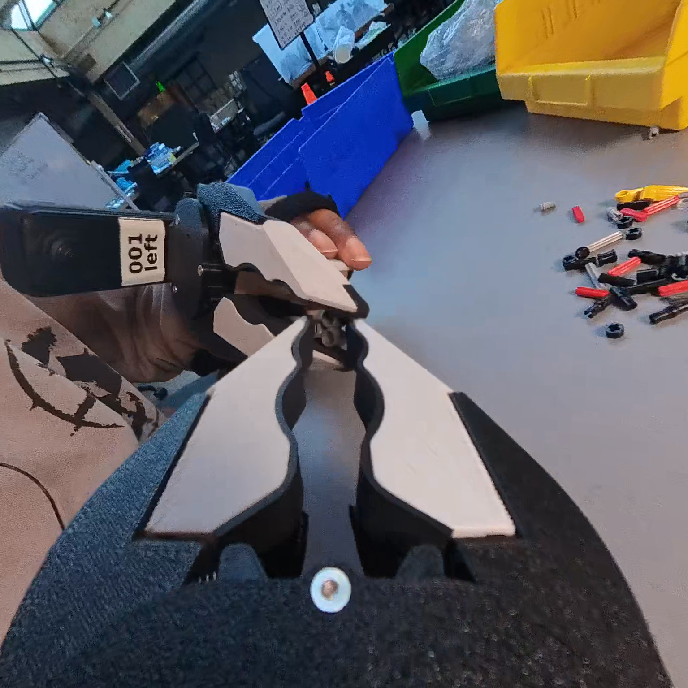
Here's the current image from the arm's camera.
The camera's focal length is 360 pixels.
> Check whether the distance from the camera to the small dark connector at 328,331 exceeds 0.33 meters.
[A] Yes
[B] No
[B]
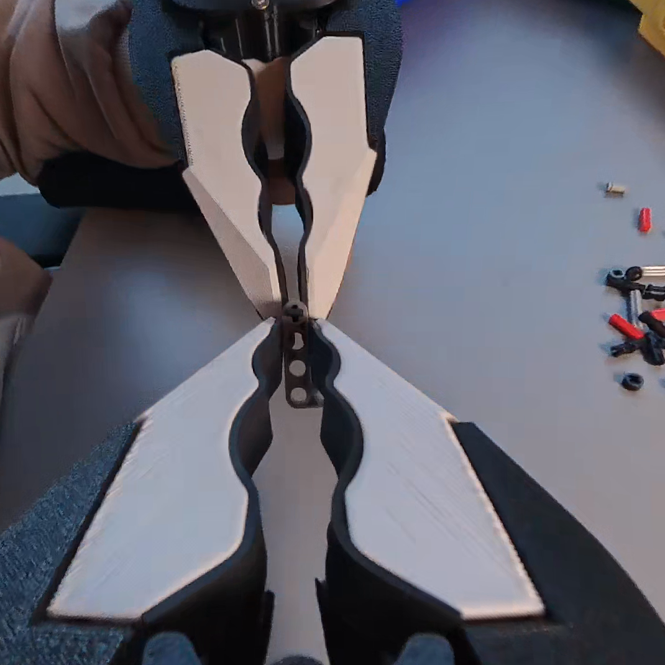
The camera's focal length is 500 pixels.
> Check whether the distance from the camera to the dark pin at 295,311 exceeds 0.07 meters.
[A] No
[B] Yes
[B]
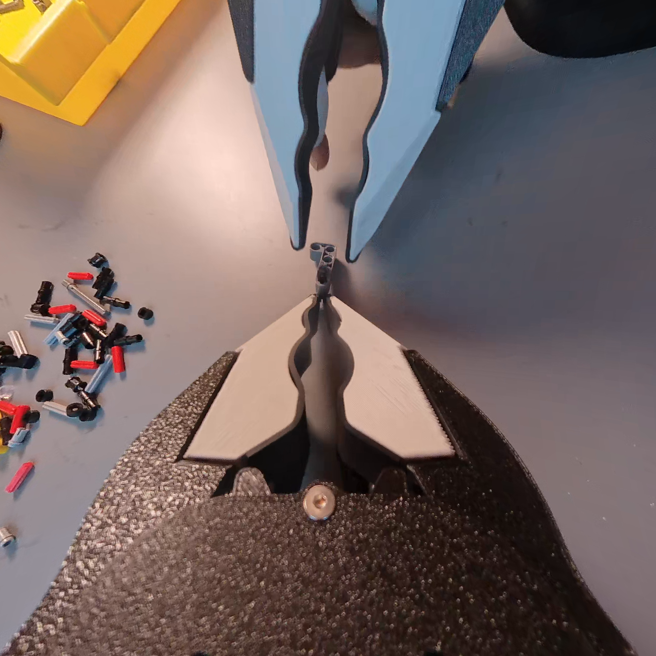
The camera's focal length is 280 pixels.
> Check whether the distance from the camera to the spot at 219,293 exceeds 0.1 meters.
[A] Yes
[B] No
[A]
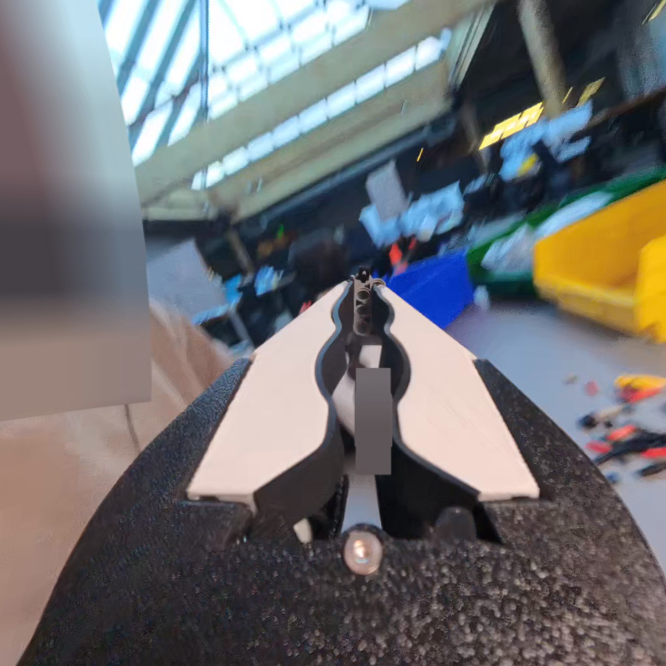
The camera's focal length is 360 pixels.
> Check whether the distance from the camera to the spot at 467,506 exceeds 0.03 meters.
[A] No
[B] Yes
[B]
